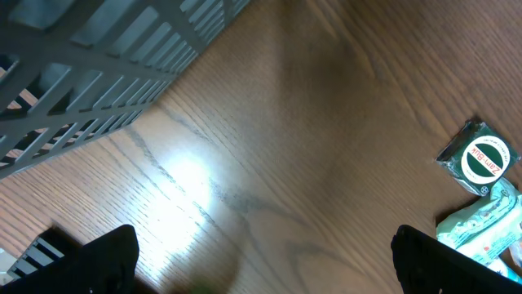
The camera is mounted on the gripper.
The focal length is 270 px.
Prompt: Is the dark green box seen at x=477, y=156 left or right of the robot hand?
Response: right

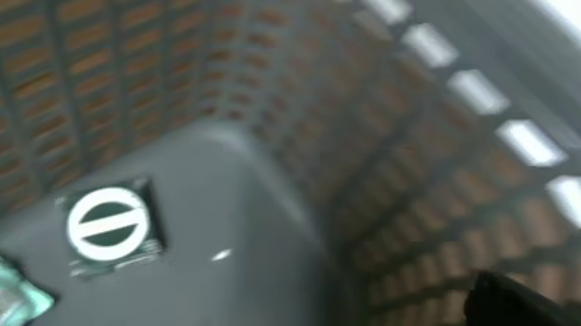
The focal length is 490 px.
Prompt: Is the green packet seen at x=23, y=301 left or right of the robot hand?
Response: left

